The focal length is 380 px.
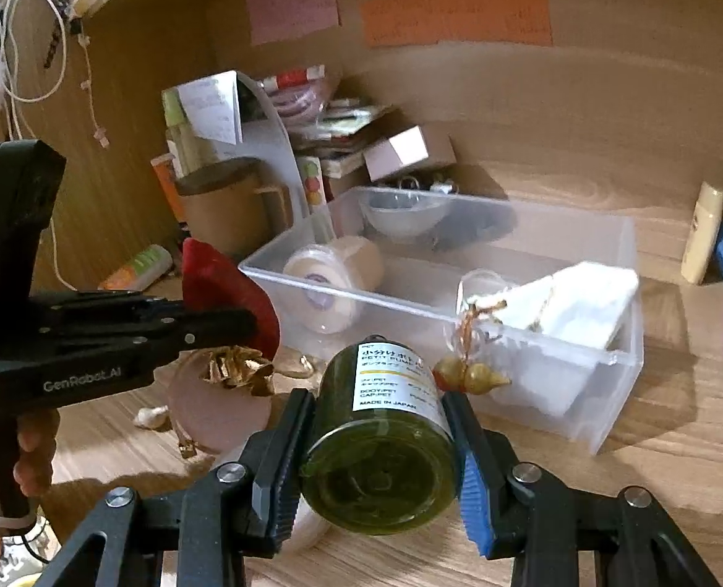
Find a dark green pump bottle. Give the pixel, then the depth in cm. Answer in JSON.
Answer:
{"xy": [381, 434], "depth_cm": 8.3}

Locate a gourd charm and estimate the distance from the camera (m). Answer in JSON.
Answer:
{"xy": [471, 375], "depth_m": 0.185}

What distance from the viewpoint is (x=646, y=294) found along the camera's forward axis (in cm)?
28.0

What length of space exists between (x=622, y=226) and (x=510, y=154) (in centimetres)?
16.5

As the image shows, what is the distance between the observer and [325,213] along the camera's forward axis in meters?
0.333

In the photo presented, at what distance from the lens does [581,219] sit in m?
0.259

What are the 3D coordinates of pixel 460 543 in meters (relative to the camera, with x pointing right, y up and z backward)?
(0.048, -0.122, -0.154)

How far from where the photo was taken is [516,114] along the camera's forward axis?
1.114 feet

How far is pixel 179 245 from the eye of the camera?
1.582ft

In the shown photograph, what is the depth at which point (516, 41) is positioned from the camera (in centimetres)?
29.3

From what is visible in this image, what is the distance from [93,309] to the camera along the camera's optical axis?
0.173m

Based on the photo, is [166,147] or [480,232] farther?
[166,147]

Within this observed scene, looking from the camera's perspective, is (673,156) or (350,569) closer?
(350,569)

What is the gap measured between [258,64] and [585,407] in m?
0.546

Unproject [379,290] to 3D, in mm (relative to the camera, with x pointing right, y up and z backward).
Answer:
(16, 3, -344)

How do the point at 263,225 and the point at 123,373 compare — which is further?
the point at 263,225

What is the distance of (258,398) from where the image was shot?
0.661 feet

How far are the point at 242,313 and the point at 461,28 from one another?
13.67 inches

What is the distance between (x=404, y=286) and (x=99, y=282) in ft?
1.234

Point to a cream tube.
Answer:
(703,230)
